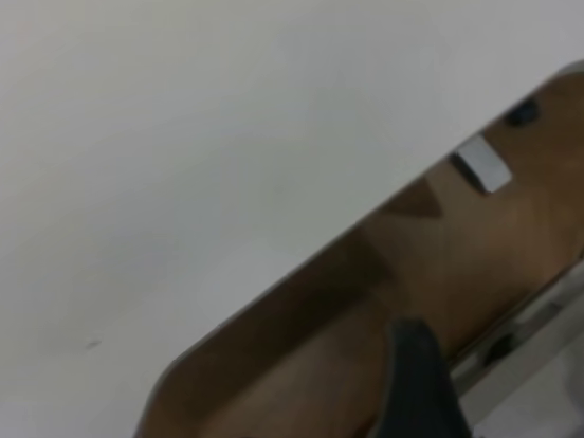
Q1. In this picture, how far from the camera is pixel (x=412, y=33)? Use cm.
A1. 42.9 centimeters.

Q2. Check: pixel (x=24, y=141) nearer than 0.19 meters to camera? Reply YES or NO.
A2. NO.

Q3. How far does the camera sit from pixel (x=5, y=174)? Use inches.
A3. 14.8 inches.

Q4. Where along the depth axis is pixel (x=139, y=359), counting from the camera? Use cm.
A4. 34.7 centimeters.

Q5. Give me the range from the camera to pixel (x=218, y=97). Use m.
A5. 0.406 meters.

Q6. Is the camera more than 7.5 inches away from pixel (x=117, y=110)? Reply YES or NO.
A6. YES.

